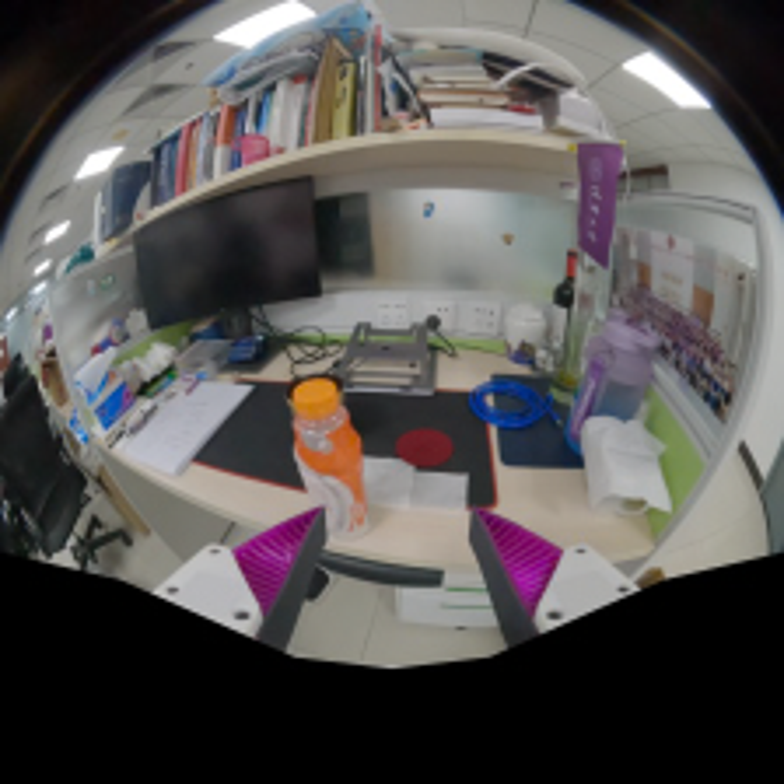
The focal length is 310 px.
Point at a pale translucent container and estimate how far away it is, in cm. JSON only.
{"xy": [621, 362], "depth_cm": 30.3}
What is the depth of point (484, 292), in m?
0.705
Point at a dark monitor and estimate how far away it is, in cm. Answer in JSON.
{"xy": [232, 253], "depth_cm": 62.3}
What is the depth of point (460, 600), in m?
0.704
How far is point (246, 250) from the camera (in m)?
0.627
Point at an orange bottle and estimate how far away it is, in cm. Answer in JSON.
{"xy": [327, 449], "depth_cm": 27.0}
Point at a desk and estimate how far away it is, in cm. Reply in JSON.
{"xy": [421, 526], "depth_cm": 36.1}
